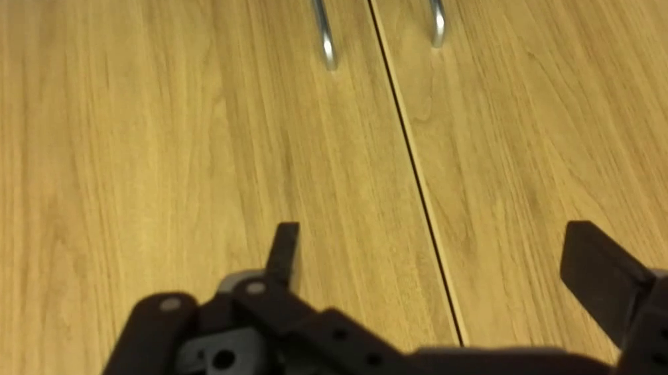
Tell me how far it is between pixel (647, 1) and the neighbour at (572, 105). Report lengths in centimetres. Answer in a sentence.
=> A straight line from pixel (647, 1) to the neighbour at (572, 105) would be 10.0 cm long.
Which one is closer up, pixel (233, 311) or the neighbour at (572, 105)? Answer in a sentence.
=> In the comparison between pixel (233, 311) and the neighbour at (572, 105), the closer to the camera is pixel (233, 311).
Under 17 cm from the camera, pixel (657, 76)? Answer yes or no.
=> no
Can you estimate how far pixel (233, 311) is from pixel (582, 369)? Report lengths in centimetres. Answer in a sentence.
=> The distance from pixel (582, 369) to pixel (233, 311) is 7.3 cm.
